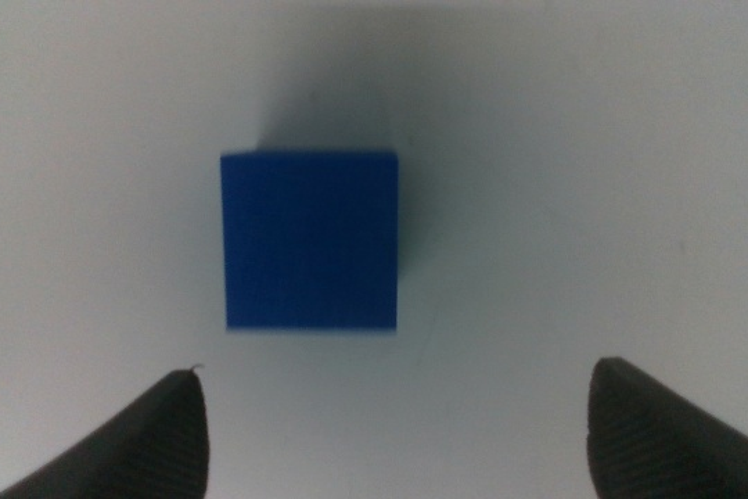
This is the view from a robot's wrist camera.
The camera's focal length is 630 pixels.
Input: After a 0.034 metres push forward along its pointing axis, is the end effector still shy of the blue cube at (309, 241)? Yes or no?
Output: Yes
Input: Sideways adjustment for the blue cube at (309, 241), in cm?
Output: 2.3 centimetres to the left
